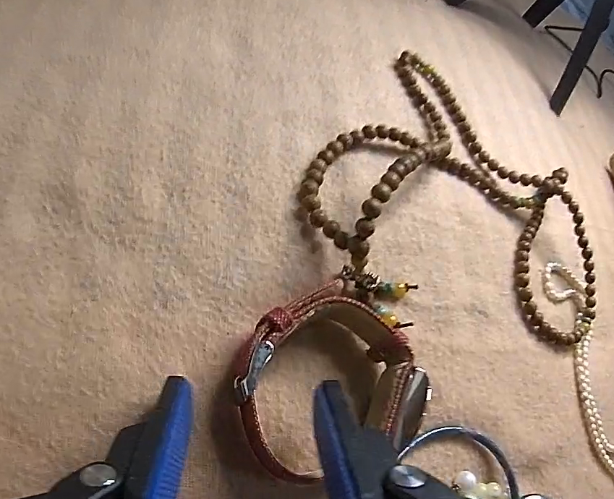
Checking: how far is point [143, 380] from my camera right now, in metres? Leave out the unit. 0.123
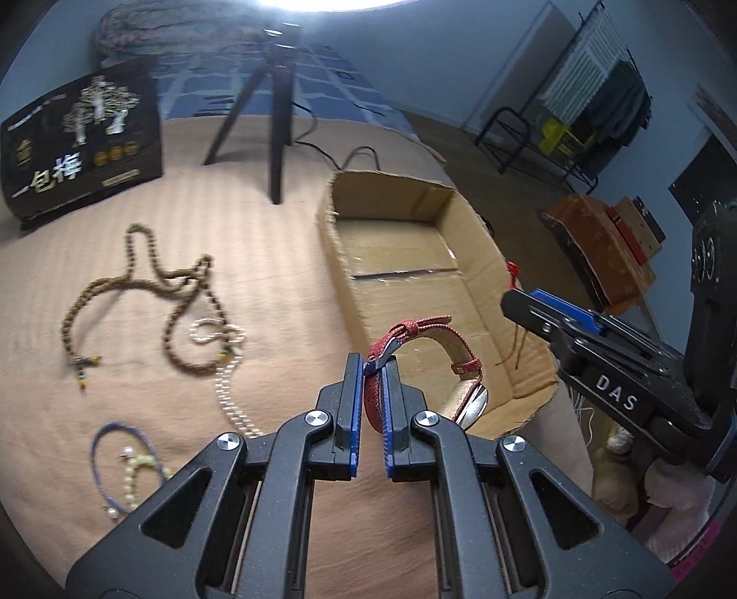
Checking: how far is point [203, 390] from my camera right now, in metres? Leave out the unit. 0.175
